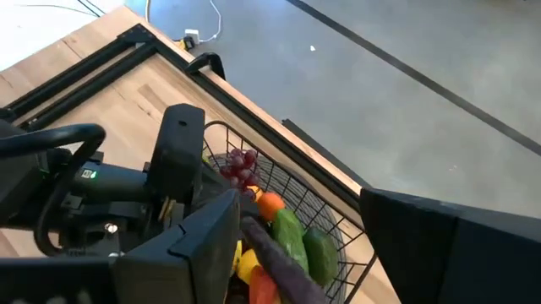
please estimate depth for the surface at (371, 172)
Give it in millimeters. Its depth is about 1431 millimeters.
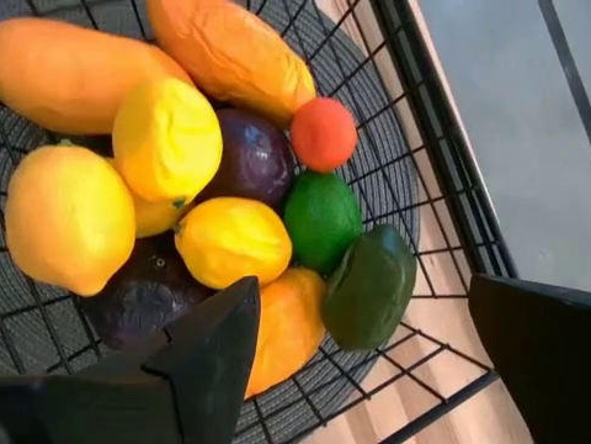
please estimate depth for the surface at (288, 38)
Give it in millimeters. Its depth is about 307 millimeters.
